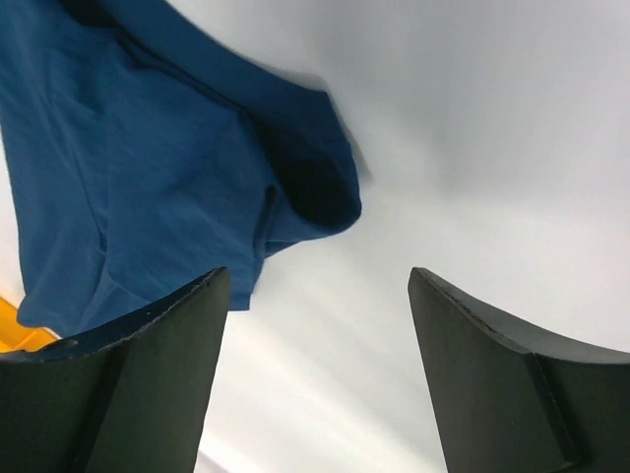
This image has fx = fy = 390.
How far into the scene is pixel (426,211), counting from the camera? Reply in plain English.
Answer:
The range from the camera to pixel (426,211) is 187 mm.
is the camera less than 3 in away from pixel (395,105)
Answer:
Nope.
